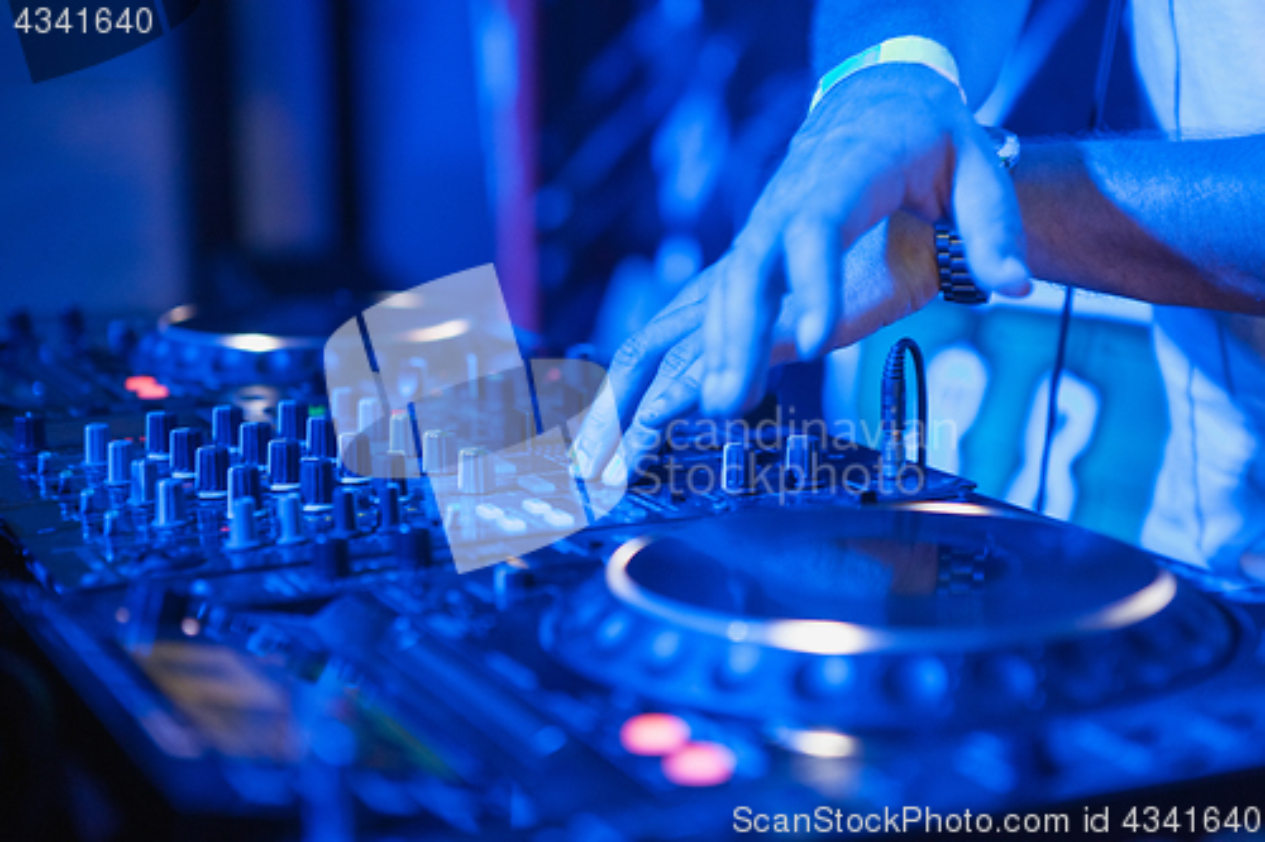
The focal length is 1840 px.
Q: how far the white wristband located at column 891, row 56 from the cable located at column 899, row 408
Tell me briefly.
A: Around 15.3 cm.
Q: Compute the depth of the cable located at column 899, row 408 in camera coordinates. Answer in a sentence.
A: The cable located at column 899, row 408 sits about 80.3 cm away.
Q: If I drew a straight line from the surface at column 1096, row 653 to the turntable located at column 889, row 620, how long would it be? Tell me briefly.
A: Somewhere around 6.3 cm.
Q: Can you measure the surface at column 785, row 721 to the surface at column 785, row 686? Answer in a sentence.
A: The distance is about 1.2 cm.
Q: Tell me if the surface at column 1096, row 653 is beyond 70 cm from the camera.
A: No.
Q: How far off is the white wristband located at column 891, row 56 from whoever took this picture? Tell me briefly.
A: 79.9 cm, roughly.
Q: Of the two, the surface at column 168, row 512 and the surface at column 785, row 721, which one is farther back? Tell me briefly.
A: The surface at column 168, row 512, I'd say.
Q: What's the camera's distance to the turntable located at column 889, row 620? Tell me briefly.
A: Roughly 56.1 cm.
